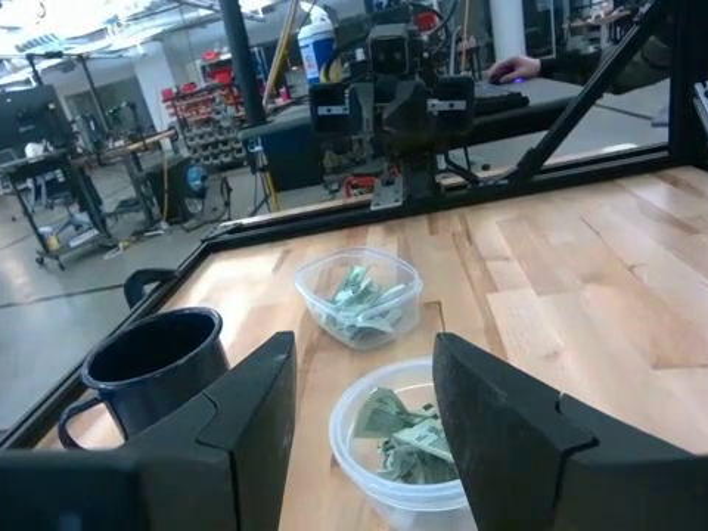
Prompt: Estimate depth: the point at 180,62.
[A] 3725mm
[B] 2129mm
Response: A

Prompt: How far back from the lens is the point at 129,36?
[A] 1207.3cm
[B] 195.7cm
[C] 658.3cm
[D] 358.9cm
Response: D

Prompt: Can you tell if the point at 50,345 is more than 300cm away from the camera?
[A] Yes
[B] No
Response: B

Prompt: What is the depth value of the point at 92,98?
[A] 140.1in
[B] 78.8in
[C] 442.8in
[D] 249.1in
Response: A

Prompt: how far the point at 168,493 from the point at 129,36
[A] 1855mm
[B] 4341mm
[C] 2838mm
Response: B

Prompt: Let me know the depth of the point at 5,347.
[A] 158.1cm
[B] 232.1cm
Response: B

